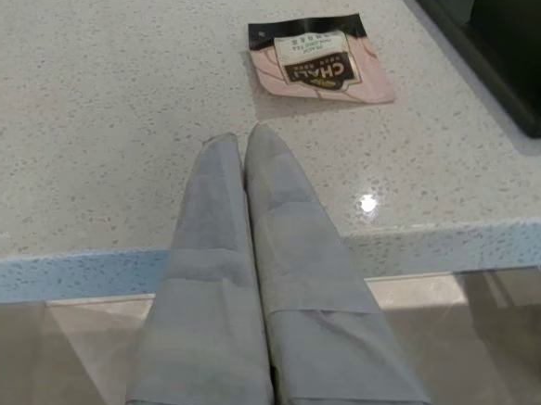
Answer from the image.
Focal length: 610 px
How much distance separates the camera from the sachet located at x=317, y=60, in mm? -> 433
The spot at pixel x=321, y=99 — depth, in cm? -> 41.3
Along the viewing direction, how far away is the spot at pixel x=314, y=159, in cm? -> 37.1
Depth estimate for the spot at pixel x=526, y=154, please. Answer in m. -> 0.378
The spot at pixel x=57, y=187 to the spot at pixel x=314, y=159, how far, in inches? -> 6.1
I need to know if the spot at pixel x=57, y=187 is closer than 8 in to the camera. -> Nope
